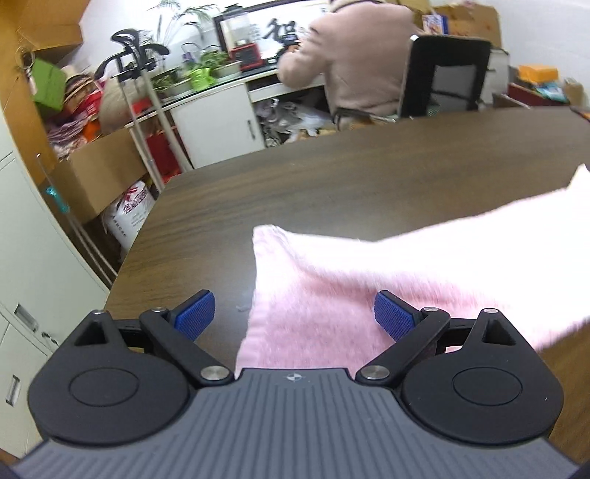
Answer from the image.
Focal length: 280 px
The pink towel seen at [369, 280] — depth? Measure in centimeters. That's 18.8 centimeters.
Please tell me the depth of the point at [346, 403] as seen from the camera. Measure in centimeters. I'd estimate 4.8 centimeters.
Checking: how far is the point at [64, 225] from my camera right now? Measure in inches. 33.7 inches, roughly.
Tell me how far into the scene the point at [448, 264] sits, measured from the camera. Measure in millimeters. I'd estimate 186 millimeters.
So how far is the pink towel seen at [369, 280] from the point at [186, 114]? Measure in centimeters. The distance is about 140.7 centimeters.
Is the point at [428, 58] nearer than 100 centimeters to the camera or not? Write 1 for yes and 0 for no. 1
